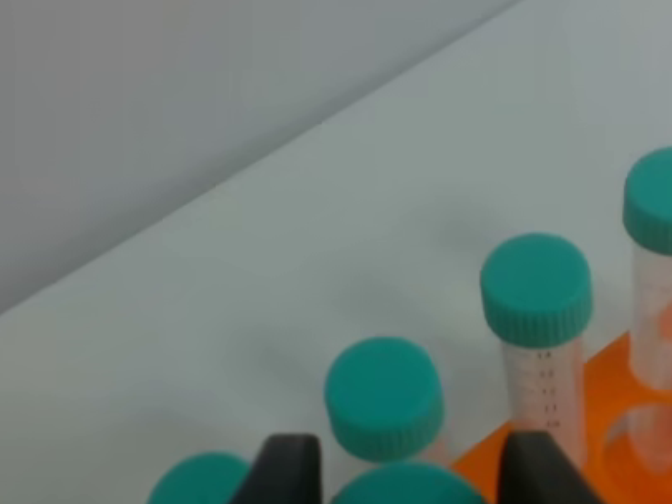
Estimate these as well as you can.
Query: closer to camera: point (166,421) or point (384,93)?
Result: point (166,421)
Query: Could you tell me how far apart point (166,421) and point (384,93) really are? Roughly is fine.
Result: approximately 202 millimeters
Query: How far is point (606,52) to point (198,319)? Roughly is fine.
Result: approximately 227 millimeters
